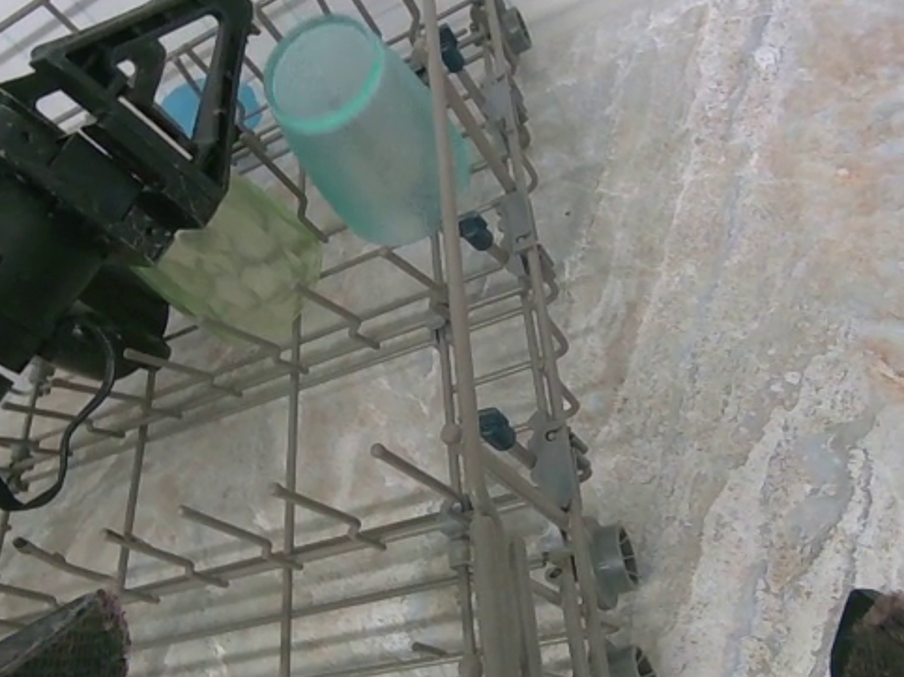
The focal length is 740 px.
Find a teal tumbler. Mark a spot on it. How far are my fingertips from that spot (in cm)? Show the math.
Where the fingertips would meet: pixel (477, 633), depth ≈ 9.5 cm
Teal tumbler: pixel (349, 103), depth ≈ 30.4 cm
Forward = object depth − fingertip depth = 30.4 − 9.5 = 20.9 cm
Right of the fingertips ≈ -4.9 cm
Down from the fingertips ≈ -14.4 cm
Total distance = √(forward² + right² + down²) = √(20.9² + (-4.9)² + (-14.4)²) = 25.8 cm
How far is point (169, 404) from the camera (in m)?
0.47
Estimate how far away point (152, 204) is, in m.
0.25
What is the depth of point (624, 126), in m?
0.41
